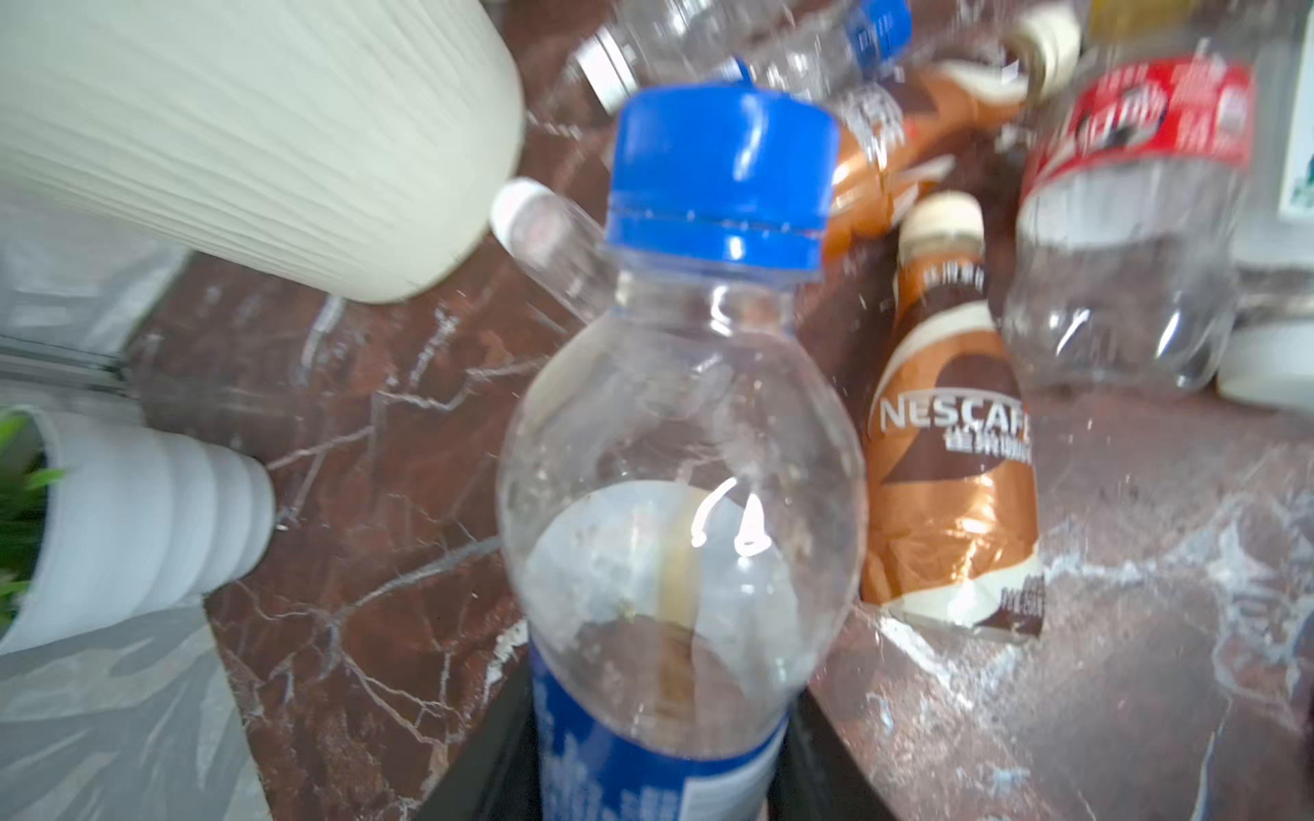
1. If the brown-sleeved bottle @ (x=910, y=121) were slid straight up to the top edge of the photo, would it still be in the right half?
Yes.
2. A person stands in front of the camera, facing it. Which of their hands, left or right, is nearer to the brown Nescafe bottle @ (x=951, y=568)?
Left.
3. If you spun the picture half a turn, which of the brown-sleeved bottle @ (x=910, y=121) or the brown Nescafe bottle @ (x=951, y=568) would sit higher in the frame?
The brown Nescafe bottle.
